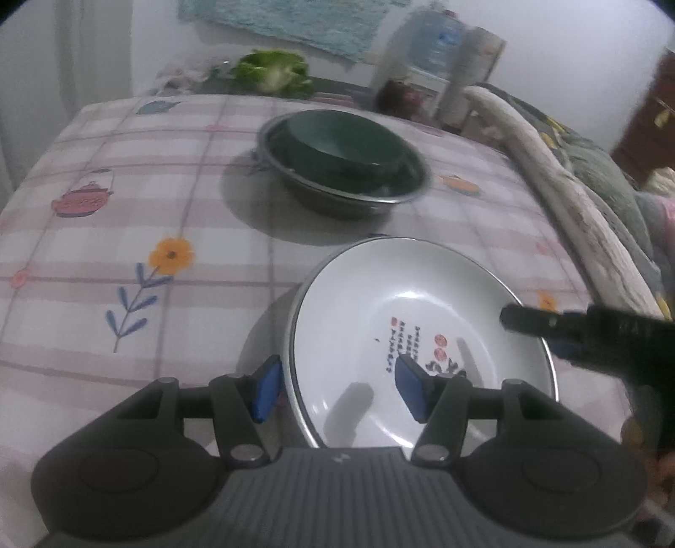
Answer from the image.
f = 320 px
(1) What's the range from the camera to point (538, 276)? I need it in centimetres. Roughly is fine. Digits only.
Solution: 32
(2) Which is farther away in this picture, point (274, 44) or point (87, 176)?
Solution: point (274, 44)
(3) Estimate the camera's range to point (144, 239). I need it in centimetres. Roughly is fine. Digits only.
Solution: 21
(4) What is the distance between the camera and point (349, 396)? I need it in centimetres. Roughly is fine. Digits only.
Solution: 17
